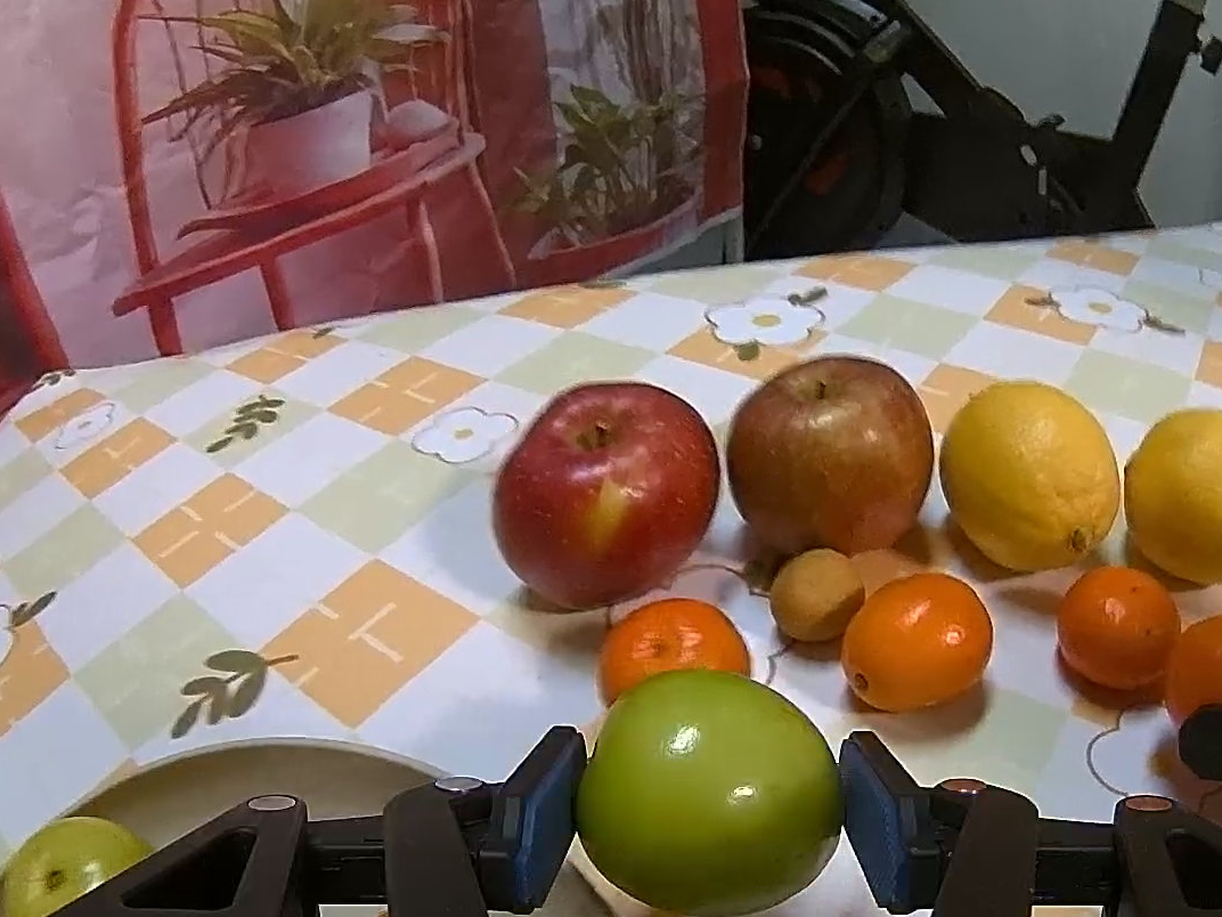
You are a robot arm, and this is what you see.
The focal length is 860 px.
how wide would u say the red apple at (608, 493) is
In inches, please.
2.2
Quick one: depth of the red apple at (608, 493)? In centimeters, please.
22.2
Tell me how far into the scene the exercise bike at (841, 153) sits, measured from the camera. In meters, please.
1.256
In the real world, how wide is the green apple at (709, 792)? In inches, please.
1.7
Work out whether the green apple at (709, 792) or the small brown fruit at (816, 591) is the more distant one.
small brown fruit
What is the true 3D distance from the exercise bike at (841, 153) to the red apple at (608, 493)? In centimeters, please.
122.6
